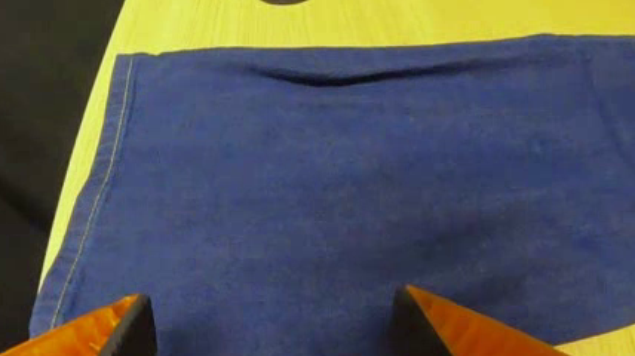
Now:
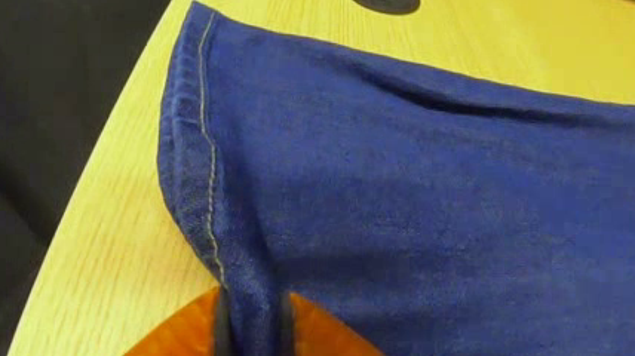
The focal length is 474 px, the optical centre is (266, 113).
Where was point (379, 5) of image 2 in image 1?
out of view
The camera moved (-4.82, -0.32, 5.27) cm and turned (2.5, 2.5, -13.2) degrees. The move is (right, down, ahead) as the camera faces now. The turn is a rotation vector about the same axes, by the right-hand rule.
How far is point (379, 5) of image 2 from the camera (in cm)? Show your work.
In image 1: out of view, so can't triangulate
Depth ≈ 27.3 cm
